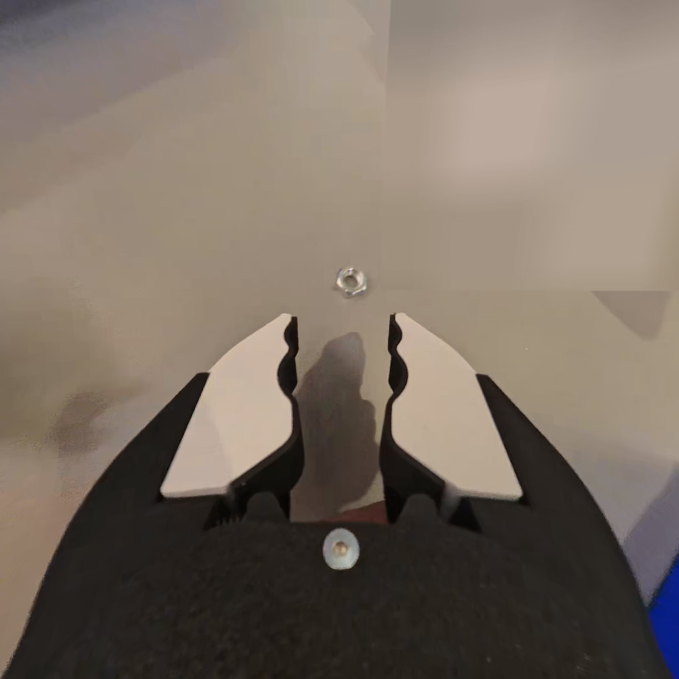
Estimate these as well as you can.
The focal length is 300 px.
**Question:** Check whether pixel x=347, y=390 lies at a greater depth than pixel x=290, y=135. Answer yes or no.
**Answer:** No

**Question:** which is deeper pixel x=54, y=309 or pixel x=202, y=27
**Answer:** pixel x=202, y=27

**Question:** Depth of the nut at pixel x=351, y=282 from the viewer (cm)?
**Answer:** 18

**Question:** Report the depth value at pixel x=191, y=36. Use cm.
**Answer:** 20

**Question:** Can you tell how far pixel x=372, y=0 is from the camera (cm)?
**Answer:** 23

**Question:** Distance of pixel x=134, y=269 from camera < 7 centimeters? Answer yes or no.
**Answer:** No

